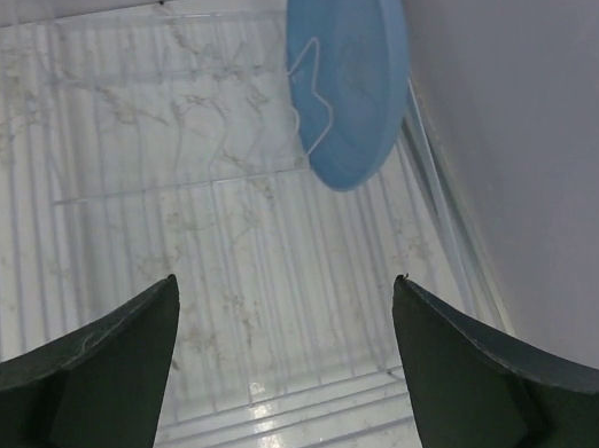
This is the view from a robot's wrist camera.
[request] Tell me the distance from the viewpoint to the blue plate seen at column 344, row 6.
A) 16.8cm B) 31.9cm
[reply] B) 31.9cm
[request] Tell me the distance from the viewpoint to the dish rack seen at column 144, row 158.
A) 41.2cm B) 21.8cm
[reply] A) 41.2cm
[request] By how much, and which way, is the dish rack off to the side of the gripper?
A) right: 13.1cm B) left: 13.1cm
[reply] B) left: 13.1cm
[request] Follow the gripper's pointing line: does it get within 2cm of the blue plate?
A) No B) Yes
[reply] A) No
